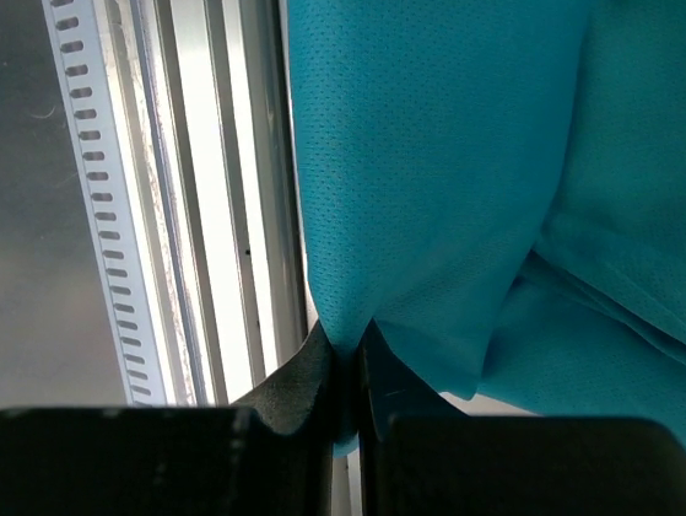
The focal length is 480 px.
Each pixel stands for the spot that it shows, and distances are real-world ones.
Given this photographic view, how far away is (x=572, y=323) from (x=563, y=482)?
0.150 meters

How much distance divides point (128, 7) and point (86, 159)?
0.087 metres

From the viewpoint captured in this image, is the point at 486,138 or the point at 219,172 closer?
the point at 486,138

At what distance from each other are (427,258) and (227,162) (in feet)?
0.439

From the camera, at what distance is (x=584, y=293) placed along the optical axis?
165 mm

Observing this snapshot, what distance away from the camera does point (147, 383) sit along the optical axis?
30.0 cm

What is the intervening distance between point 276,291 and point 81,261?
0.145 metres

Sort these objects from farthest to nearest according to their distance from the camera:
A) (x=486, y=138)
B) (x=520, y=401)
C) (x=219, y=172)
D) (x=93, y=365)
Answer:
(x=93, y=365), (x=219, y=172), (x=520, y=401), (x=486, y=138)

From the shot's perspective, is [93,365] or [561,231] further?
[93,365]

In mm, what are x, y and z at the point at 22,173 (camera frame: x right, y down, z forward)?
(-202, -53, 305)

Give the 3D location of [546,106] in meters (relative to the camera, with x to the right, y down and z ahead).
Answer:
(0.059, -0.044, 0.138)

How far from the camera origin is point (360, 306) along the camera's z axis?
0.109 metres

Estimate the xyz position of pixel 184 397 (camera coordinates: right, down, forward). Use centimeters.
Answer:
(-9.4, 8.3, 28.7)

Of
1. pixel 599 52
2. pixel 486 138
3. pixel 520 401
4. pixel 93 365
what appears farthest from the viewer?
pixel 93 365

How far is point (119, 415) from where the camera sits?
3.5 centimetres

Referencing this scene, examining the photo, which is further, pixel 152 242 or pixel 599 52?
pixel 152 242

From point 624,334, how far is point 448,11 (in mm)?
123

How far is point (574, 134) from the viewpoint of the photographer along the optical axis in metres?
0.155

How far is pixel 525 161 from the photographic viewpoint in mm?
140

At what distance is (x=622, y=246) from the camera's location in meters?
0.156

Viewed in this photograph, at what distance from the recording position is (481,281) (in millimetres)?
150

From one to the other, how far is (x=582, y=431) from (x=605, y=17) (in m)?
0.148

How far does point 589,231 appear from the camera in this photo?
6.36 inches
